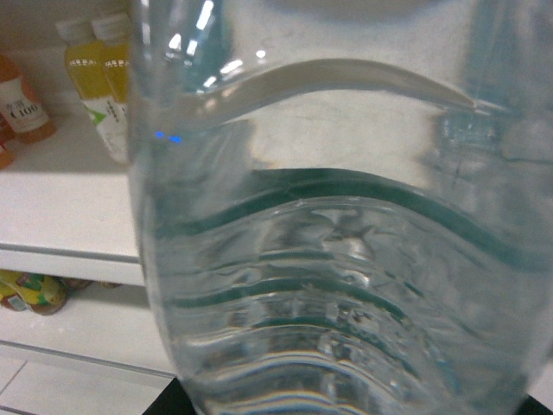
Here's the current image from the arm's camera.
Q: How do the spot at (76, 319) and the spot at (20, 94) compare, which is closer to the camera?
[1] the spot at (20, 94)
[2] the spot at (76, 319)
A: 1
Q: What distance is there between the spot at (122, 161) and the spot at (174, 386)?
[1] 46cm
[2] 26cm
A: 1
Q: the spot at (174, 386) or the spot at (117, 249) nearer to camera
[1] the spot at (174, 386)
[2] the spot at (117, 249)
A: 1
Q: Who's closer to the camera, the spot at (41, 333) or the spot at (122, 161)?
[1] the spot at (122, 161)
[2] the spot at (41, 333)
A: 1
Q: So how far is the spot at (76, 319) from the spot at (17, 331)?
[1] 7cm
[2] 11cm
A: 2
Q: I need the actual distance from the spot at (20, 94) to the spot at (41, 333), not the on-screen one.
[1] 43cm
[2] 111cm
[3] 27cm
[4] 69cm
A: 1
Q: how about the spot at (17, 331), is it farther than 30cm from the camera
[1] No
[2] Yes
A: 2
